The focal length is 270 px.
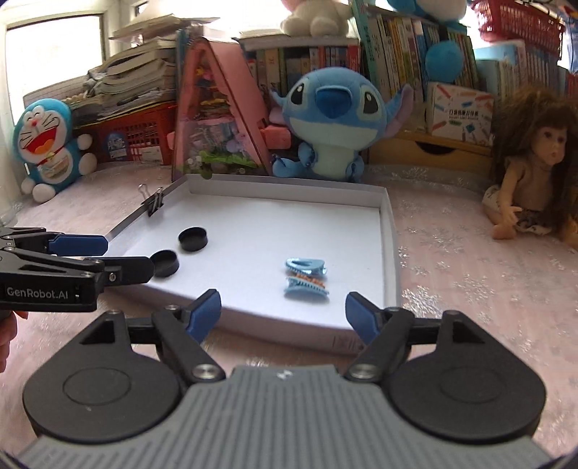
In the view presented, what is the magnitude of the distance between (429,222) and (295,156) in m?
0.220

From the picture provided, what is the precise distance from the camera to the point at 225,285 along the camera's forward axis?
245 millimetres

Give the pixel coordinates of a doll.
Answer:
(531, 170)

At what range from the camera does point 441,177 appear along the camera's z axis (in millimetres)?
396

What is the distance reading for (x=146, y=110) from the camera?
458mm

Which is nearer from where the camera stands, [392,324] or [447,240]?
[392,324]

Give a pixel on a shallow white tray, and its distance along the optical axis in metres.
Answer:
(392, 231), 0.261 metres

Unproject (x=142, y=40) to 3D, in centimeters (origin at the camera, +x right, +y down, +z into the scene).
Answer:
(-35.6, -47.1, 47.5)

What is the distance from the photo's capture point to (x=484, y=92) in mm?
326

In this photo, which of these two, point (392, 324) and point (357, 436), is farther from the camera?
point (392, 324)

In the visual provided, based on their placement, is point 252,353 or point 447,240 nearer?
point 252,353

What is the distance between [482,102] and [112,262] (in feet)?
1.778

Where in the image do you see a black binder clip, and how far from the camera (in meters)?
[154,204], 0.332 meters

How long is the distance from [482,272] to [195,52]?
46.6cm

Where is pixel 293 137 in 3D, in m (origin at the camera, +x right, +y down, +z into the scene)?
(0.013, -0.140, 0.395)

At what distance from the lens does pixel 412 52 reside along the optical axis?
1.225 feet

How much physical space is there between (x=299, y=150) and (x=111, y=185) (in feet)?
1.303

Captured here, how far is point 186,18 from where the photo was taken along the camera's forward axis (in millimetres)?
407

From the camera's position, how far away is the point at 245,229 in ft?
1.051

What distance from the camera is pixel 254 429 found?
3.9cm
